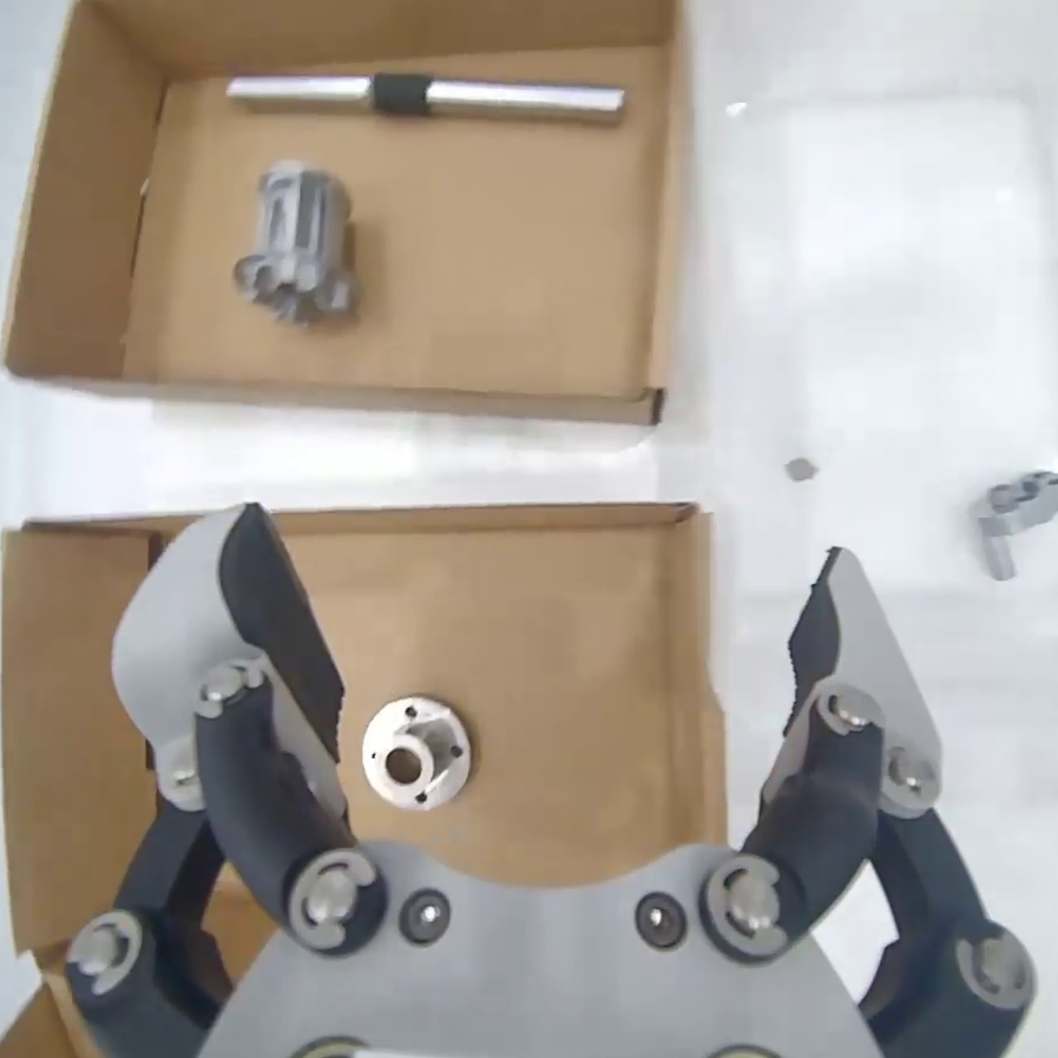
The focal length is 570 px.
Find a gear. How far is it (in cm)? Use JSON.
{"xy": [299, 261], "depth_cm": 26.4}
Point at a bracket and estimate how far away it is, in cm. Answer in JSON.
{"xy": [1026, 501], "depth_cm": 23.0}
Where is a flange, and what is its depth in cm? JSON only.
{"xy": [414, 756], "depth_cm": 27.8}
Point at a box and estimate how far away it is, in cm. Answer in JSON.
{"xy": [575, 656], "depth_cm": 27.1}
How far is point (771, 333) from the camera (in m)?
0.27
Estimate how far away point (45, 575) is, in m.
0.25
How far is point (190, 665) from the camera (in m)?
0.09
